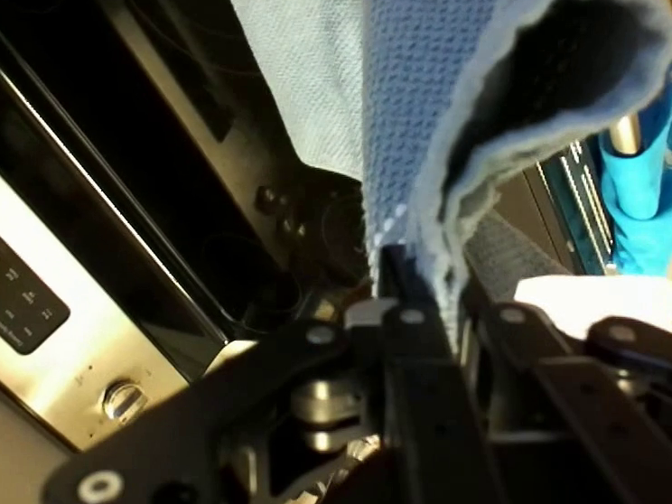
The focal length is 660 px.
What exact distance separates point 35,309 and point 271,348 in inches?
28.03

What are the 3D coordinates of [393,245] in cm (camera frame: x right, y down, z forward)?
(1.4, -0.2, 16.1)

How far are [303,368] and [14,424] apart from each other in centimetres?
82.1

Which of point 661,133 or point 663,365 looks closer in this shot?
point 663,365

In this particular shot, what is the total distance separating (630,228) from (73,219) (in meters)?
0.64

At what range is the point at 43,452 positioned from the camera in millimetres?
836

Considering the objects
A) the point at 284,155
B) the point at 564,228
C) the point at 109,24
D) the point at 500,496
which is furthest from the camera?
the point at 284,155

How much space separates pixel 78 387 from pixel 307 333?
750 mm

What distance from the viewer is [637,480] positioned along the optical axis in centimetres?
8.1

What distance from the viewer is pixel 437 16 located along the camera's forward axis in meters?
0.16

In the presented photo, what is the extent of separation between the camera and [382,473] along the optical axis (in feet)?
0.30

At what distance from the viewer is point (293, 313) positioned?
108.1 cm

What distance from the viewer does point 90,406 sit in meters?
0.80

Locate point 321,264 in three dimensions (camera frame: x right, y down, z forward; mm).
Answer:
(-26, 20, 1112)

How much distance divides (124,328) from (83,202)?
17.0cm

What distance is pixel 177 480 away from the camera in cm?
8.8

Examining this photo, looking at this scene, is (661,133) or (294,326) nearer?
(294,326)

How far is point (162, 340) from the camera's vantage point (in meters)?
0.93

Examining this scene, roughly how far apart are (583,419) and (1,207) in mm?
735

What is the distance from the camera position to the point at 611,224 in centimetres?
67.4

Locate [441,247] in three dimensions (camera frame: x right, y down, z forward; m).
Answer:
(0.025, -0.001, 0.157)

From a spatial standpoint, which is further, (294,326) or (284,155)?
(284,155)

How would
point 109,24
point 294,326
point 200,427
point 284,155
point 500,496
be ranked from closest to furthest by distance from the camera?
point 500,496
point 200,427
point 294,326
point 109,24
point 284,155
